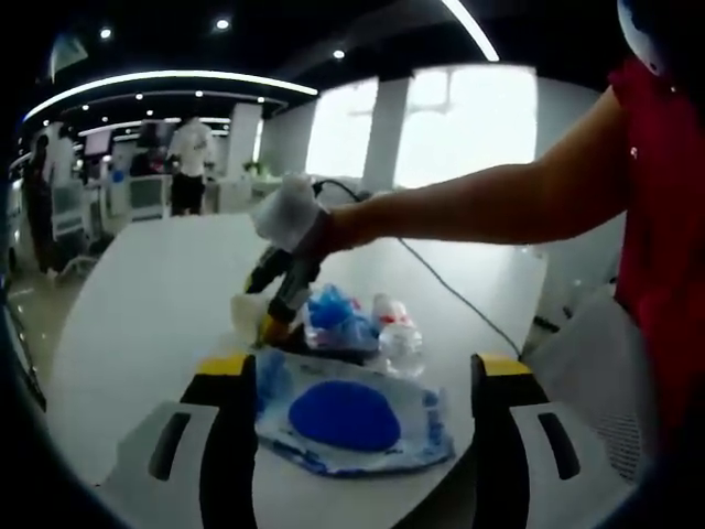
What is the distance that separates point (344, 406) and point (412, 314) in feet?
0.85

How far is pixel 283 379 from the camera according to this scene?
8.64 inches

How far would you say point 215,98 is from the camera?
12.061 feet

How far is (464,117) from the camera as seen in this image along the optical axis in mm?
2195

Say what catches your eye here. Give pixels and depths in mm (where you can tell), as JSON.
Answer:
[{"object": "pale cup", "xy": [248, 317], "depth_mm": 277}, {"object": "clear plastic bottle", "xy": [399, 339]}, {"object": "white table", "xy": [143, 331]}, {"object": "blue packet", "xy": [331, 314], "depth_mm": 347}, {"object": "thin cable", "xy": [452, 292]}]

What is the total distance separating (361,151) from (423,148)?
1.14 metres

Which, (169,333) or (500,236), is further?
(169,333)

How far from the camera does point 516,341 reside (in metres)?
0.37

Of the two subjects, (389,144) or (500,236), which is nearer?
(500,236)

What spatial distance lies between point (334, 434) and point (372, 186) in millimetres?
3414

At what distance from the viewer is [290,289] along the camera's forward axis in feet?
0.86

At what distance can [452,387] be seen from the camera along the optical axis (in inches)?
10.40

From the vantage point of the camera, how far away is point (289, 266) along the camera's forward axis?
0.28m

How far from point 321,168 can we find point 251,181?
63.18 inches

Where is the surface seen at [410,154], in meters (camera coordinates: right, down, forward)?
(0.641, -1.381, 2.844)

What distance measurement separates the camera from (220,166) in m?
4.71

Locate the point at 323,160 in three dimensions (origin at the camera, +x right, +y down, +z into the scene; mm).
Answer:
(-733, -1872, 4128)

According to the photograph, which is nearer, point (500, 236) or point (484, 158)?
point (500, 236)
